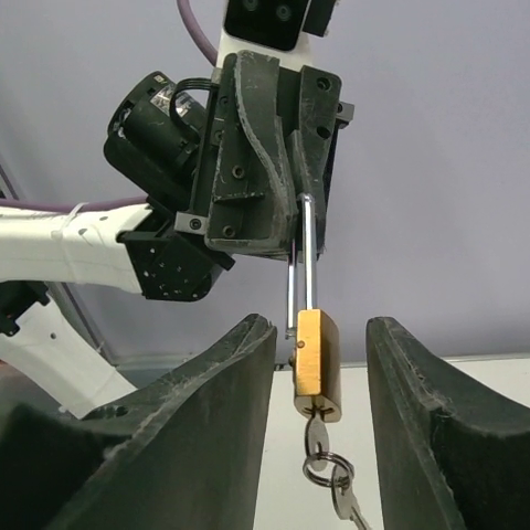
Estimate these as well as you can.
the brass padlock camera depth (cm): 13
